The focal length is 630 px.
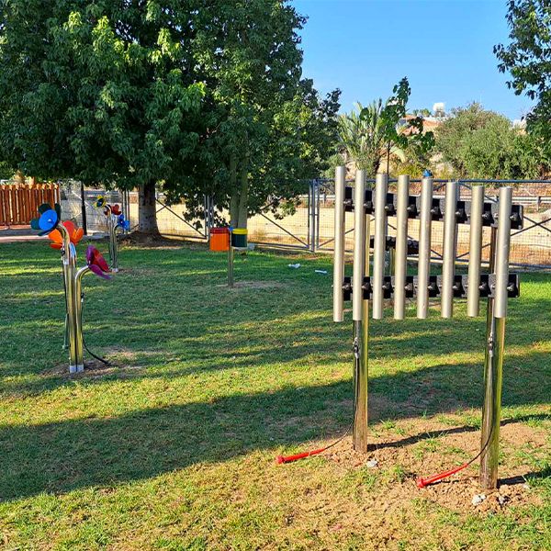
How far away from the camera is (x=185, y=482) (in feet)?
11.7

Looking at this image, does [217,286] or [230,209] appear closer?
[217,286]

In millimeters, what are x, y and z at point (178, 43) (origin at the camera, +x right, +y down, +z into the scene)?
(-2463, -5895, 16047)

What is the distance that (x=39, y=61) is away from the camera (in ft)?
54.9

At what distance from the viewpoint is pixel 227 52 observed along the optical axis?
16.4m

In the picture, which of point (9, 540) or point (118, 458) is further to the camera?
point (118, 458)

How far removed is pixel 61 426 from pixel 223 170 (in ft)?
43.1

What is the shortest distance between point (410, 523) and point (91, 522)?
159 centimetres

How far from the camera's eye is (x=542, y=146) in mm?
12641

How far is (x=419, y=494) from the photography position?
11.3ft

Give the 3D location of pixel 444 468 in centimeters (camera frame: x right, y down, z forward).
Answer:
(100, 115, 374)

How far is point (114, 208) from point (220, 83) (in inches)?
244

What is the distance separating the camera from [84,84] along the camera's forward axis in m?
15.6

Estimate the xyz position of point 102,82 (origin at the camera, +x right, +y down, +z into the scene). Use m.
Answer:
(-4.42, -4.94, 16.12)

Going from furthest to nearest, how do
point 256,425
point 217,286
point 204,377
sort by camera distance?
1. point 217,286
2. point 204,377
3. point 256,425

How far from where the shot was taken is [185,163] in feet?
57.3

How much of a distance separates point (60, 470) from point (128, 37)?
15571 mm

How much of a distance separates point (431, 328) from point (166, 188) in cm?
1314

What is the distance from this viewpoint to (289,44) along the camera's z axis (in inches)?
704

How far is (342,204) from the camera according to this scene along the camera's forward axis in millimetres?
3602

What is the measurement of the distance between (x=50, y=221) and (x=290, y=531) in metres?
3.56

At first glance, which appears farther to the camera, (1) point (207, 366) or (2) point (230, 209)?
(2) point (230, 209)

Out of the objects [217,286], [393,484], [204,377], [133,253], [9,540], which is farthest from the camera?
[133,253]
